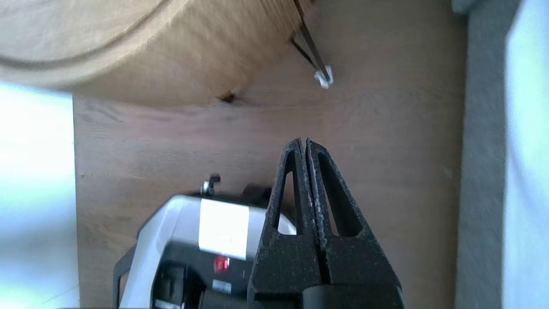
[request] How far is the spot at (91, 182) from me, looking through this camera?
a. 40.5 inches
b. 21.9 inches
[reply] a
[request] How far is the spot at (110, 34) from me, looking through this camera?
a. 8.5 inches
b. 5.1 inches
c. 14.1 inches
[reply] a
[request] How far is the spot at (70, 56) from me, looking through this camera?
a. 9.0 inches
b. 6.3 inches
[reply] a
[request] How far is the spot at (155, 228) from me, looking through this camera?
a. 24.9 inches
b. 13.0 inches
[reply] a
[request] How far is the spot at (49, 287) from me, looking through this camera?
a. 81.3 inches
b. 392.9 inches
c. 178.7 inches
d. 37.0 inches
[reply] d
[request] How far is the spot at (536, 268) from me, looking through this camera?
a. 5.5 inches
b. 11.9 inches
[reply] b
